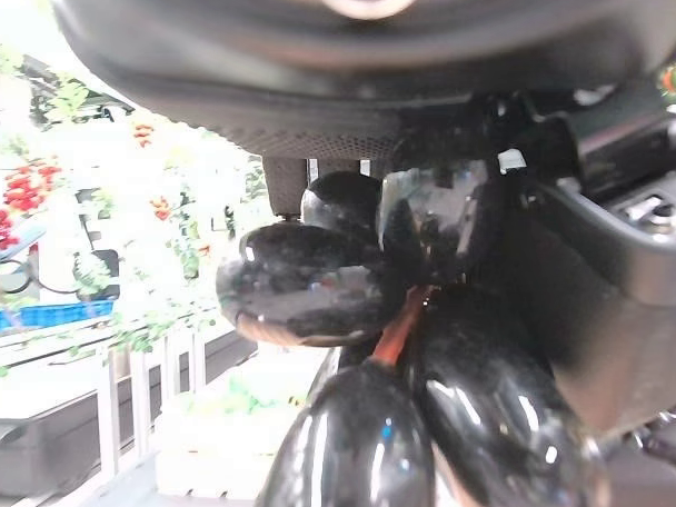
What's the z-distance of pixel (x=589, y=466) from the camera? (Unit: millimetres) No need to be exact.

54 mm

40 mm: is pixel (x=314, y=418) farther than that from the camera?

yes

how far away is pixel (x=441, y=274) from the camera in this shot
(Unit: millimetres) No need to be exact.

65 mm

Camera distance of pixel (x=272, y=274)? (Unit: millimetres) No need to be exact.

66 mm

Range to pixel (x=523, y=122)? (Unit: millimetres) No need to be exact.

61 mm

